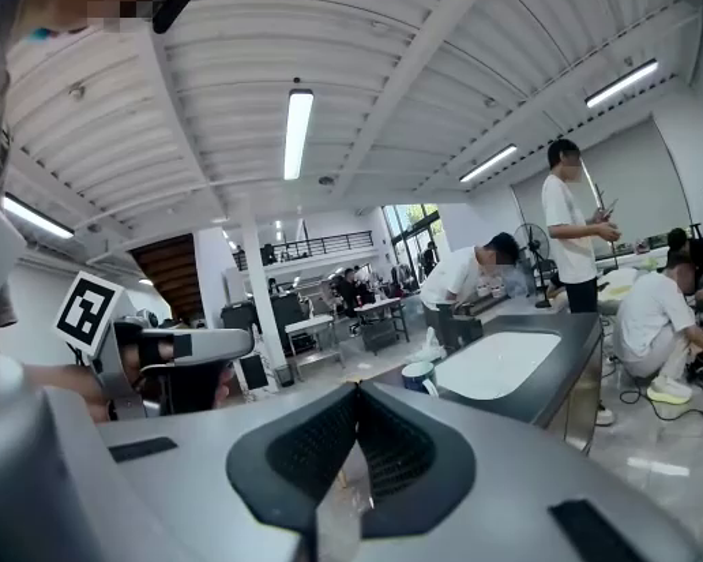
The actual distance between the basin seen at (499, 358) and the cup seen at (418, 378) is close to 0.33 m.
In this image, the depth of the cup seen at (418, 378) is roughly 0.41 m.
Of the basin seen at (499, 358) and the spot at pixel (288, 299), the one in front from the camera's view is the basin seen at (499, 358).
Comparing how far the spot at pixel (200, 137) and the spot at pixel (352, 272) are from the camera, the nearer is the spot at pixel (200, 137).
